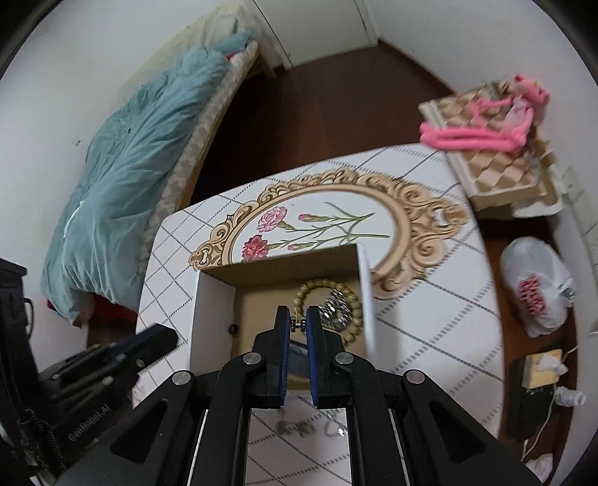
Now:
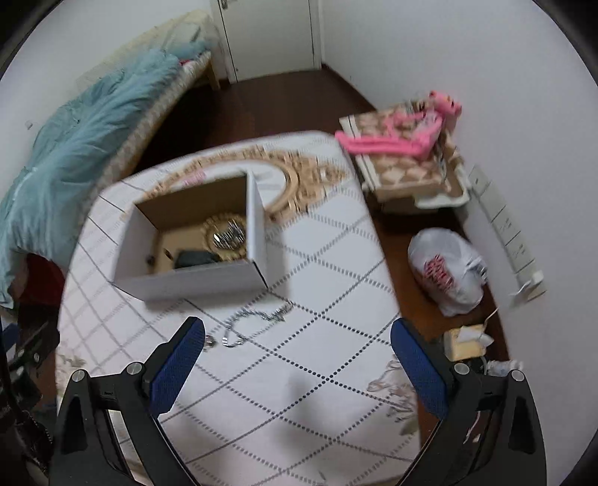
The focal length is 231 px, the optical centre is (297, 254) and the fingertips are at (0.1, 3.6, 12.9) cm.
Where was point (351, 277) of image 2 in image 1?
[469, 367]
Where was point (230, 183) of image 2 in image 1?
[334, 253]
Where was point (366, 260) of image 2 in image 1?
[486, 345]
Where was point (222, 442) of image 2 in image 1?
out of view
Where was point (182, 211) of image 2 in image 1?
[267, 277]
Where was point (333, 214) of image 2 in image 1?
[455, 282]
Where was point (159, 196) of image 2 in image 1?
[240, 263]
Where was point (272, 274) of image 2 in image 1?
[384, 361]
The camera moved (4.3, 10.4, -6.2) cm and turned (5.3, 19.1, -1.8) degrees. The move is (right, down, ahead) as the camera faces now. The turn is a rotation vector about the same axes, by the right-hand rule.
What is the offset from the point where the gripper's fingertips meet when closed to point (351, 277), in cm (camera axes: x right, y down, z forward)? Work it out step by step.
Same point in image 1: (469, 367)
Lens distortion: too large to triangulate
Depth ≈ 25.4 cm
Right of the camera = (x - centre x) · depth / focal length = (351 - 297) · 25.4 / 231 = 5.9 cm
Down from the camera = (y - centre y) · depth / focal length = (277 - 254) · 25.4 / 231 = 2.5 cm
Offset = (right, down, depth) - fingertips = (5.9, 2.5, 25.4) - (0.1, 3.6, 12.9) = (5.8, -1.1, 12.5) cm
Between the fingers? no
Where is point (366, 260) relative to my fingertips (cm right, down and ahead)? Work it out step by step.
Same point in image 1: (486, 345)
Lens distortion: too large to triangulate
Depth ≈ 26.2 cm
Right of the camera ≈ 8.0 cm
Down from the camera ≈ 0.8 cm
Offset = (right, down, depth) - fingertips = (8.0, 0.8, 26.2) - (0.1, 3.6, 12.9) = (7.9, -2.8, 13.3) cm
Between the fingers? no
